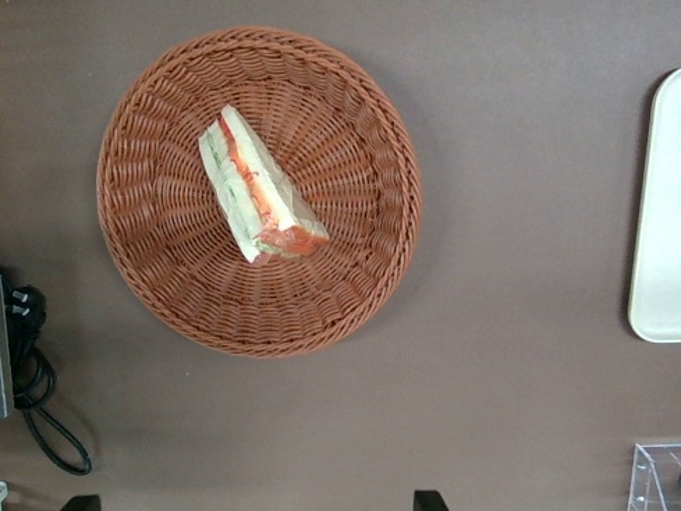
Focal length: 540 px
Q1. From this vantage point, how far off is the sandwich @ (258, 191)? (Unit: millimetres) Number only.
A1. 438

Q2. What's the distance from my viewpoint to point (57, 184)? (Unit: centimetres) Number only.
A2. 54.8

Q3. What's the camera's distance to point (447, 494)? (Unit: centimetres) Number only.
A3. 61.1

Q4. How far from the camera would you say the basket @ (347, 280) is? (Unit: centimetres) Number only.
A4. 53.6

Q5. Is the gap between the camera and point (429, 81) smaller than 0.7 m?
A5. yes

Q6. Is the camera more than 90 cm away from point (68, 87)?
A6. no

